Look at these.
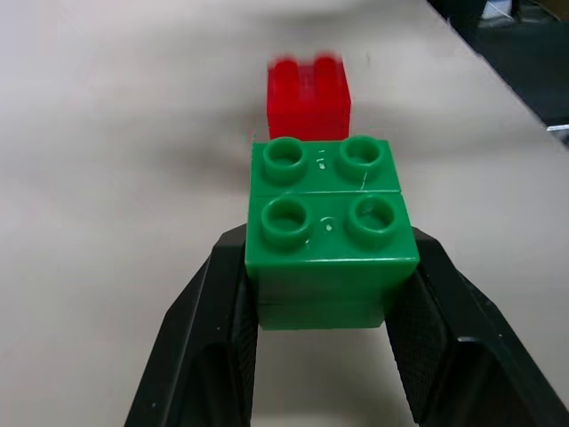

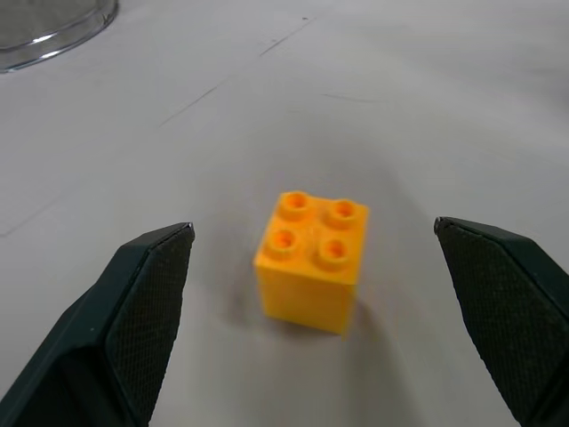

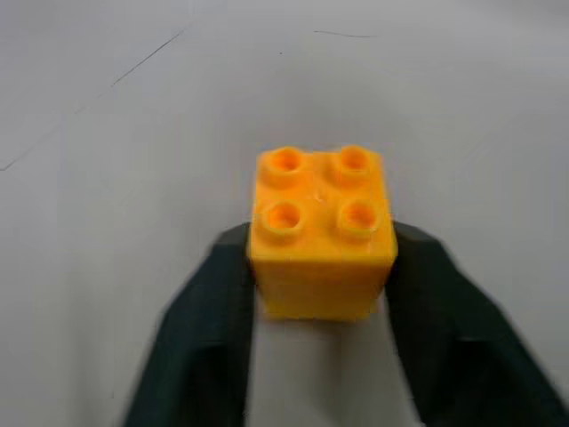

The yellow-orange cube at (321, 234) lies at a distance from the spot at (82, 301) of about 3.0 inches.
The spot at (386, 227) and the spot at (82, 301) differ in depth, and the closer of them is the spot at (386, 227).
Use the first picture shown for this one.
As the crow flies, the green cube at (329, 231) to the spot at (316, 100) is 2.9 inches.
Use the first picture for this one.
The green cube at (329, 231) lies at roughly 2.8 inches from the camera.
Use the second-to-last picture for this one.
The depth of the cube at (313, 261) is 4.2 inches.
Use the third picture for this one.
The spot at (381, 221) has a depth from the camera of 3.1 inches.
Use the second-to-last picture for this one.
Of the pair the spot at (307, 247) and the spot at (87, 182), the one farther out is the spot at (87, 182).
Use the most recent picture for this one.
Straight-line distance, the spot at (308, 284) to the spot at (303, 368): 0.9 inches.
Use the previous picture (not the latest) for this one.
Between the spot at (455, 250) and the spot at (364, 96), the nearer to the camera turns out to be the spot at (455, 250).
